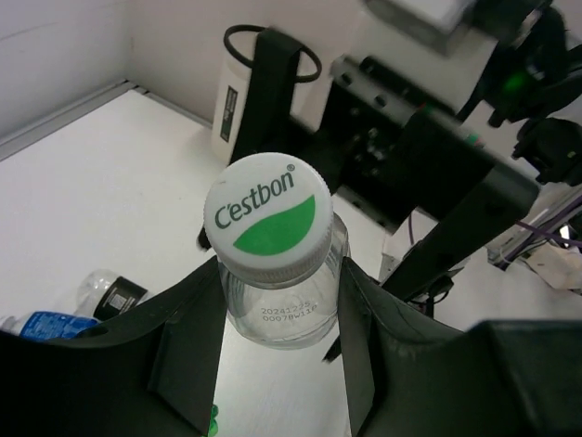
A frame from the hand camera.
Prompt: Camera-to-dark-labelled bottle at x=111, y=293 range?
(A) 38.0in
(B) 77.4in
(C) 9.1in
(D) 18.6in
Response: (D)

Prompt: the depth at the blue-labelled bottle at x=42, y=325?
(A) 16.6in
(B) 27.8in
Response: (A)

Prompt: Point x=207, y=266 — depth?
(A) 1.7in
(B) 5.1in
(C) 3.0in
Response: (B)

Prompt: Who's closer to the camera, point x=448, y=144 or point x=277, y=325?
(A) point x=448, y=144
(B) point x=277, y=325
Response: (B)

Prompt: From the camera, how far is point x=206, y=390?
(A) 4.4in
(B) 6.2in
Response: (A)

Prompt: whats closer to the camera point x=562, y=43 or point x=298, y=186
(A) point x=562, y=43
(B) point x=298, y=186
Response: (B)

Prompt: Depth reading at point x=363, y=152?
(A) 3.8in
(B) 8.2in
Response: (B)

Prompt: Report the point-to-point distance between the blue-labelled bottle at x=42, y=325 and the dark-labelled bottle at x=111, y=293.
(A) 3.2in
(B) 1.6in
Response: (A)

